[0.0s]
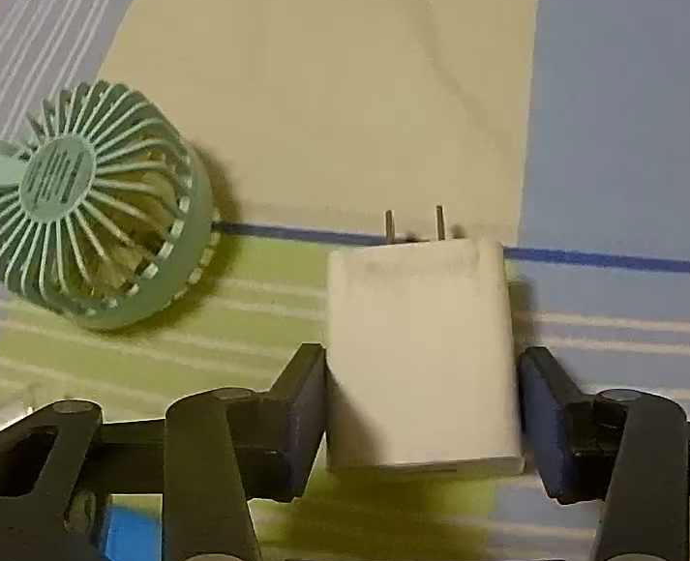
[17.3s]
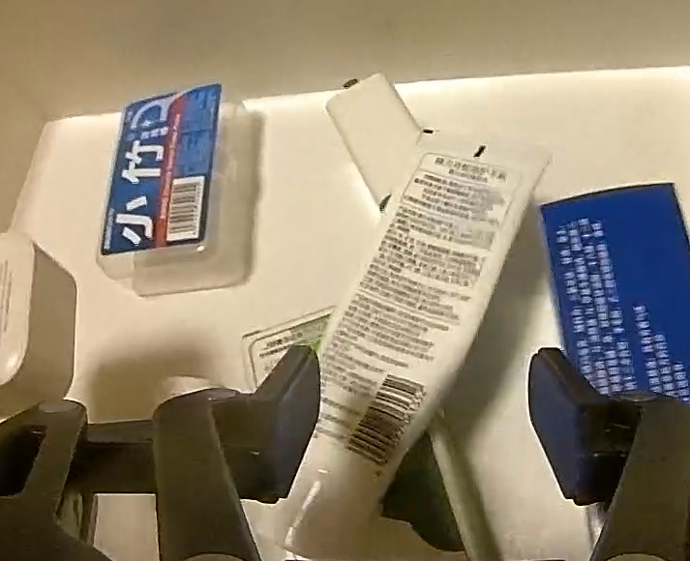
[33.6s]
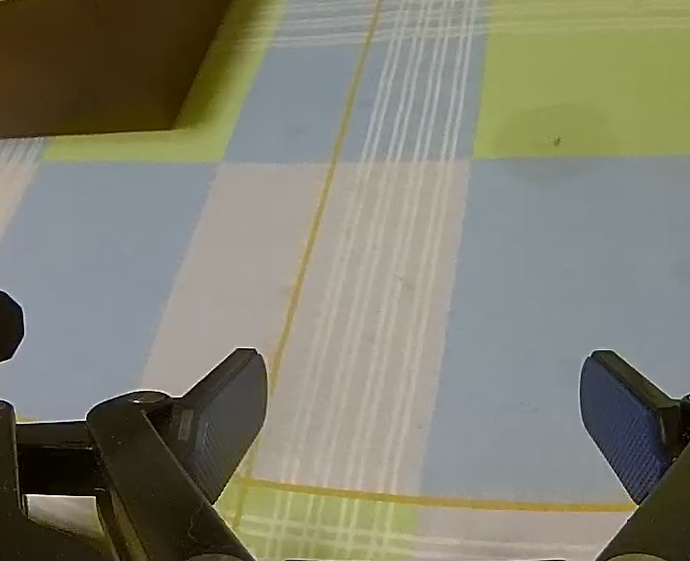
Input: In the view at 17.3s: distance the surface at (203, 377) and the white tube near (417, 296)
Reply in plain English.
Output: roughly 10.6 cm
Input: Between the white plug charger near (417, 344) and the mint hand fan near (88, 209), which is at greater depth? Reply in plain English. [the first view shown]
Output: The mint hand fan is the more distant one.
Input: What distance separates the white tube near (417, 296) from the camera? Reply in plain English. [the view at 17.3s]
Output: About 21.5 cm.
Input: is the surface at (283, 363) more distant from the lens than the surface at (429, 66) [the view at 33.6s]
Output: No.
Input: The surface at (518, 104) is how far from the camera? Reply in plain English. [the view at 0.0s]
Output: Close to 20.3 cm.
